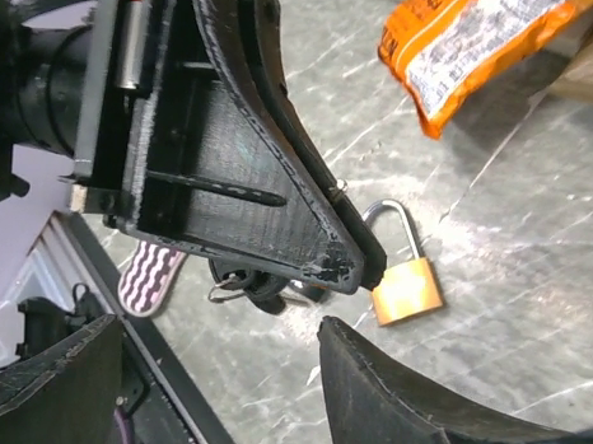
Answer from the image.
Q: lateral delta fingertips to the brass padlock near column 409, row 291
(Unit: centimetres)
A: right by 14.7 cm
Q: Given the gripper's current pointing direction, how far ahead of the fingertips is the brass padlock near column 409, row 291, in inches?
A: 6.7 in
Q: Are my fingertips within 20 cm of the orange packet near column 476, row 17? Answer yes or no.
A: no
